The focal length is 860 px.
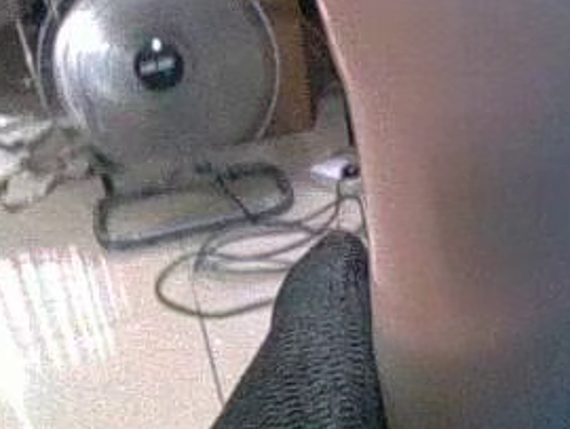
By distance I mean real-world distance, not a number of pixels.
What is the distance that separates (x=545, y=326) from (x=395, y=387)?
0.044 feet

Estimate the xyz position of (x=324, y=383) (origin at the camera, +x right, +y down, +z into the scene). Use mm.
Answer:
(3, 13, 64)

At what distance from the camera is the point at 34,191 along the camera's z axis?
1.82 m

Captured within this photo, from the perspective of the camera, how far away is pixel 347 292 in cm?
7.3

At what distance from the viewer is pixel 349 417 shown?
0.06 meters

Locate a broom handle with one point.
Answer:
(501, 129)

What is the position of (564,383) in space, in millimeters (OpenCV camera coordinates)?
(20, 12, 61)

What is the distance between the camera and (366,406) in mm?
64

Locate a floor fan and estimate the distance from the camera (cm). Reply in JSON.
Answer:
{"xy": [159, 66], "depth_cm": 152.0}

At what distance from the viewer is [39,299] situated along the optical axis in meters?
1.49

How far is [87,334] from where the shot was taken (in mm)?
1381

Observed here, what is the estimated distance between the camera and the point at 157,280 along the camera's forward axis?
1490 millimetres

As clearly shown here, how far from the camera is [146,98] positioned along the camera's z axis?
1.54 meters

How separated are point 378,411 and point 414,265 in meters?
0.01
